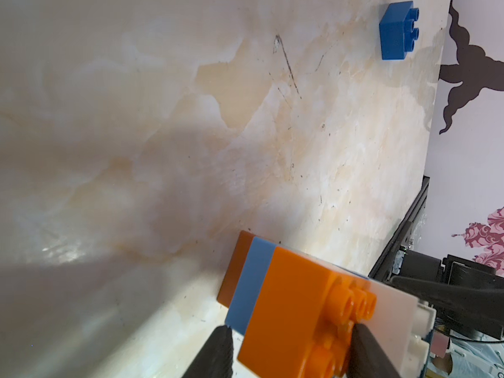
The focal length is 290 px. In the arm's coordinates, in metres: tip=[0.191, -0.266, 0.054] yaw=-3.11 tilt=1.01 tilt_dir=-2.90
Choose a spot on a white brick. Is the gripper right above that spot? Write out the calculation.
White brick: pixel (401, 325)
Spot straight below the gripper: (204, 298)
Error right in the picture ≈ 0.029 m
Error up in the picture ≈ -0.001 m
Picture right, in the arm's axes = (cos(yaw), sin(yaw)) = (cos(-3.11), sin(-3.11)) = (-1.000, -0.032)
Picture up, in the arm's axes = (-sin(yaw), cos(yaw)) = (0.032, -1.000)
Move = error right × picture right + error up × picture up = 0.029 × (-1.000, -0.032) + (-0.001) × (0.032, -1.000) = (-0.029, 0.000) m
Goal = tip + move = (0.191, -0.266) + (-0.029, 0.000) = (0.162, -0.266) m
Length of the move = √((-0.029)² + 0.000²) = 0.029 m
Lined up (within 0.02 m)? 0.029 ≥ 0.02, so no
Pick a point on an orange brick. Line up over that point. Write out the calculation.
Orange brick: pixel (287, 325)
Spot straight below the gripper: (204, 298)
Error right in the picture ≈ -0.013 m (measured in the arm's xy plane; from this camera angle, the point appears right of the landing spot)
Error up in the picture ≈ 0.021 m (measured in the arm's xy plane; from this camera angle, the point appears below the landing spot)
Picture right, in the arm's axes = (cos(yaw), sin(yaw)) = (cos(-3.11), sin(-3.11)) = (-1.000, -0.032)
Picture up, in the arm's axes = (-sin(yaw), cos(yaw)) = (0.032, -1.000)
Move = error right × picture right + error up × picture up = -0.013 × (-1.000, -0.032) + 0.021 × (0.032, -1.000) = (0.014, -0.021) m
Goal = tip + move = (0.191, -0.266) + (0.014, -0.021) = (0.205, -0.287) m
Length of the move = √(0.014² + (-0.021)²) = 0.025 m
Lined up before moving (within 0.02 m)? 0.025 ≥ 0.02, so no
